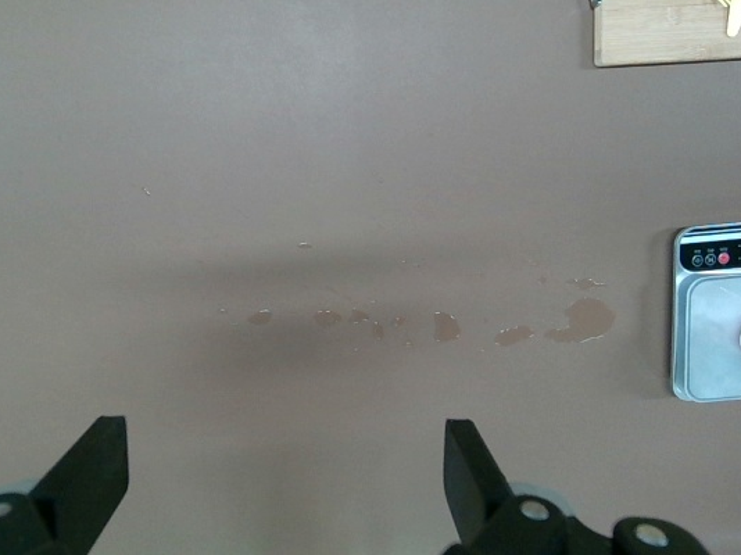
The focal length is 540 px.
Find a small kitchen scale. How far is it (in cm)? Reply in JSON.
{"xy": [716, 260], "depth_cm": 58.1}
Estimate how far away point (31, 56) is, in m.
0.552
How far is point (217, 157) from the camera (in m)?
0.573
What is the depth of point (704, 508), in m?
0.653
